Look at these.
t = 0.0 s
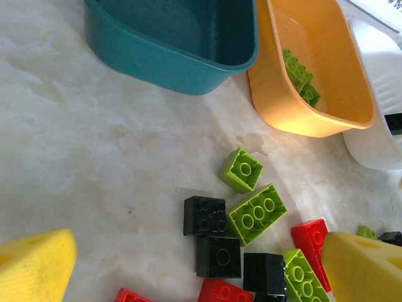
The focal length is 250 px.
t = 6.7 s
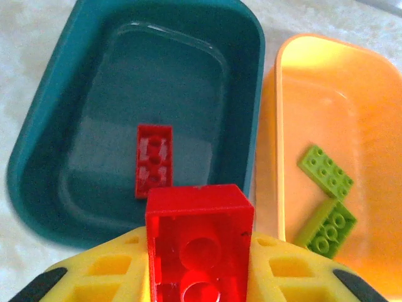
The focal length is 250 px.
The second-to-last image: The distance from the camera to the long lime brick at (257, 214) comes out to 235 mm.
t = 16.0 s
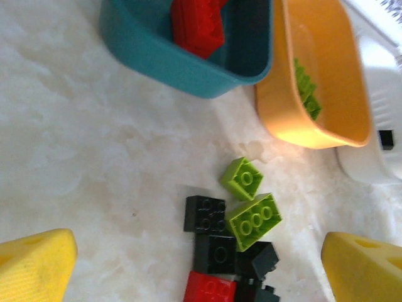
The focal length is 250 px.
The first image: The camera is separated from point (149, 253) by 194 mm.
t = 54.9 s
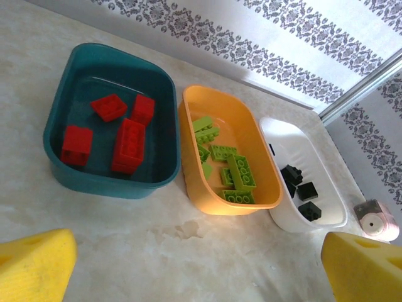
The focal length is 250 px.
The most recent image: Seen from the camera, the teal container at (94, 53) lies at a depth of 388 mm.
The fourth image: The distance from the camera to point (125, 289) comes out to 278 mm.
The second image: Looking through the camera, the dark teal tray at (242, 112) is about 231 mm away.
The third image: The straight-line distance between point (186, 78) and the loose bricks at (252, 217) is 144 mm.
